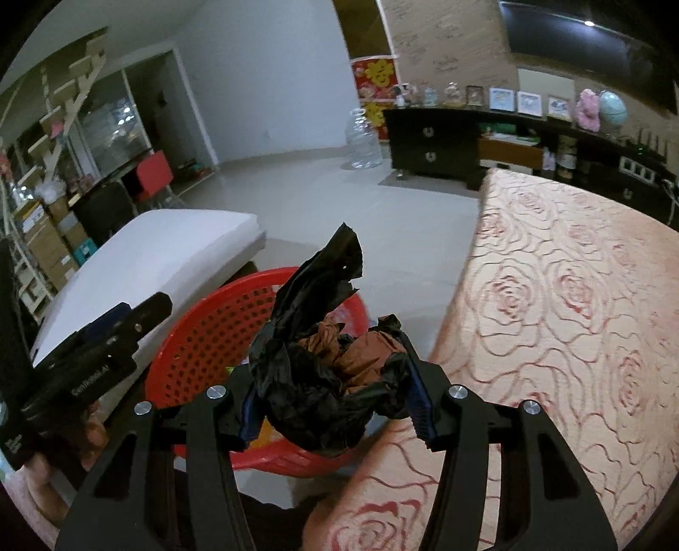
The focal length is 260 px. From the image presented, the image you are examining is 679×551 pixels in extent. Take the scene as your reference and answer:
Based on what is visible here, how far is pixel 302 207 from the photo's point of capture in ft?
4.854

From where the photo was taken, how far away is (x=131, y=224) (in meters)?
0.749

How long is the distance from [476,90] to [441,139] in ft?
1.127

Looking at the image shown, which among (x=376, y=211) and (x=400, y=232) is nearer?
(x=400, y=232)

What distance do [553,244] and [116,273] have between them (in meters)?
0.866

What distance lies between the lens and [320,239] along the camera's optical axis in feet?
3.842

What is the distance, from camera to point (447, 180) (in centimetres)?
133.2

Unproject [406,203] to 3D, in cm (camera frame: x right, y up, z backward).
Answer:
(34.4, 37.6, -123.6)

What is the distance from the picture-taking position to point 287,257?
3.731 feet

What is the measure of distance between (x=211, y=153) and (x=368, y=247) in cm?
312.0

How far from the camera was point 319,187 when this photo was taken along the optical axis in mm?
1648

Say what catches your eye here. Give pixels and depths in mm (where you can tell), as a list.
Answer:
- rose-patterned cloth [573, 297]
- dark TV cabinet [488, 143]: 1014 mm

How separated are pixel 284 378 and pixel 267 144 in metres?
2.835

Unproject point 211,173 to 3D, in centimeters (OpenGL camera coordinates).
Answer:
(-170.9, 143.4, -307.3)

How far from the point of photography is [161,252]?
465mm

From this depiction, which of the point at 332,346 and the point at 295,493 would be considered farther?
the point at 295,493

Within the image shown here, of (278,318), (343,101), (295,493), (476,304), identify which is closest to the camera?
(278,318)

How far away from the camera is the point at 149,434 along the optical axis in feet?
0.162
